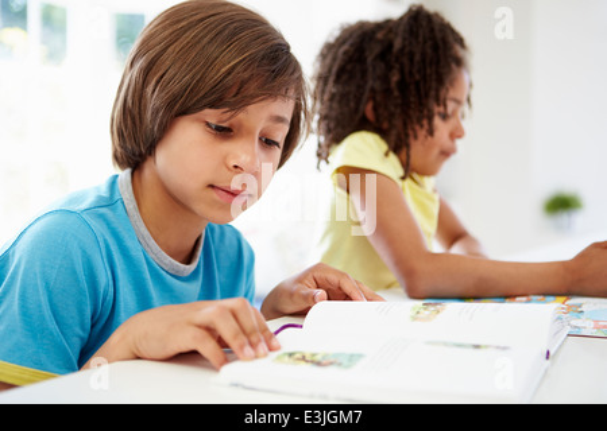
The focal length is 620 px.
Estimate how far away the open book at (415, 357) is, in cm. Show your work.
Opposite edges: (224, 366), (545, 372)
Real span ≈ 25.5 cm
Span in pixels = sqrt((545 - 224)^2 + (372 - 366)^2) = 321 px
Depth = focal length * real span / span in pixels = 620 * 25.5 / 321 = 49.3 cm
